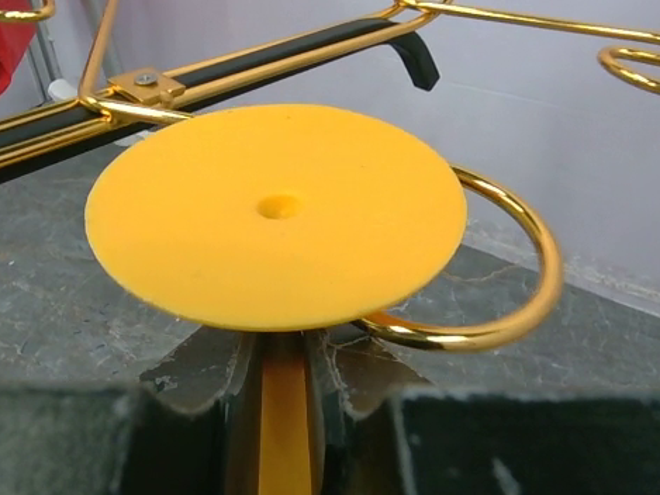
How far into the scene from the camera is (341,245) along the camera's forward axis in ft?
0.331

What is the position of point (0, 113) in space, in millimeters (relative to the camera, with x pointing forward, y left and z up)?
(787, 499, 204)

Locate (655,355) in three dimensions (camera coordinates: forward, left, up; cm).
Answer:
(44.4, -25.0, -8.3)

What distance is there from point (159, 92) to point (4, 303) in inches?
15.98

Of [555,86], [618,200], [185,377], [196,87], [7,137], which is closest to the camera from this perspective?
[185,377]

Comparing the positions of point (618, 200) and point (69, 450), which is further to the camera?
point (618, 200)

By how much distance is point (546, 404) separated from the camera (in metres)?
0.035

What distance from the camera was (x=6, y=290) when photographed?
0.481m

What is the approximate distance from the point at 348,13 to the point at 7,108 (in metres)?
0.600

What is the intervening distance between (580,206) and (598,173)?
0.108 feet

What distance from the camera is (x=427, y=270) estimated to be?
9.6 cm

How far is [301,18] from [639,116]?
0.294 metres

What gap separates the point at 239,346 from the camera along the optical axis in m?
0.092

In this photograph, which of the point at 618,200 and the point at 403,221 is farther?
the point at 618,200

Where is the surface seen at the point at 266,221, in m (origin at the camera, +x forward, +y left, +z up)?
(0.105, 0.012, 0.005)

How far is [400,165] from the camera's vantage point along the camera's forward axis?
0.400 ft

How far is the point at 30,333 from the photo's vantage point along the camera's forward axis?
1.457ft

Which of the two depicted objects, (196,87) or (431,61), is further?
(431,61)

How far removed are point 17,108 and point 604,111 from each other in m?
0.799

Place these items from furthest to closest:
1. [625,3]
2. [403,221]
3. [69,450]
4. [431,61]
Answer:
[625,3] > [431,61] > [403,221] > [69,450]

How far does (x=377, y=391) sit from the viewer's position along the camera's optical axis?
0.242 ft

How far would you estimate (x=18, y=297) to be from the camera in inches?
18.67

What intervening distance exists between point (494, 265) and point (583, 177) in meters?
0.110
